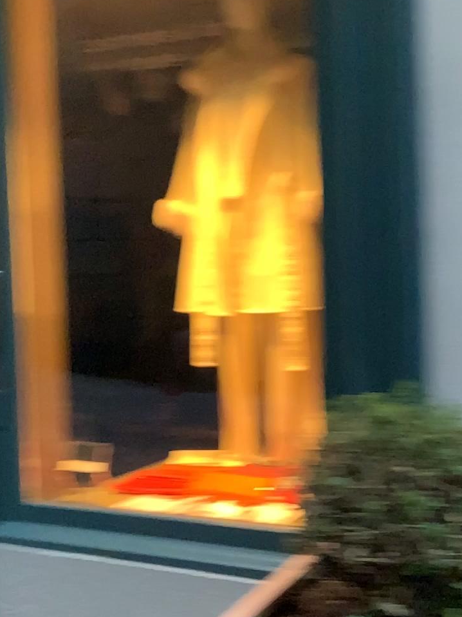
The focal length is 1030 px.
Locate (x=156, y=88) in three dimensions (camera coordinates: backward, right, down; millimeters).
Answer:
(-3335, -241, -713)

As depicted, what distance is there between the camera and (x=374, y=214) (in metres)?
2.38

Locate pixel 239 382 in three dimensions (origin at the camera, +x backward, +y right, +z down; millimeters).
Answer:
(-3146, 24, 228)

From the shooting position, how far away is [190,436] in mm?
3150

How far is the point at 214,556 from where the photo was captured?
2630mm

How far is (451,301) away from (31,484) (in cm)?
140

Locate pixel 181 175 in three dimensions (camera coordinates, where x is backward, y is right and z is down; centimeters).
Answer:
(-331, -16, -43)

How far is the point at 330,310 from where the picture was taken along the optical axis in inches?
94.1

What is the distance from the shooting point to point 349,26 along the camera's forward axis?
7.68ft

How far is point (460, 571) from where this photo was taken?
5.71 ft

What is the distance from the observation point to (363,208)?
7.82 feet

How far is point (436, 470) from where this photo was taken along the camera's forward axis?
5.66 feet

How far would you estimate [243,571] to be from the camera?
2.58m
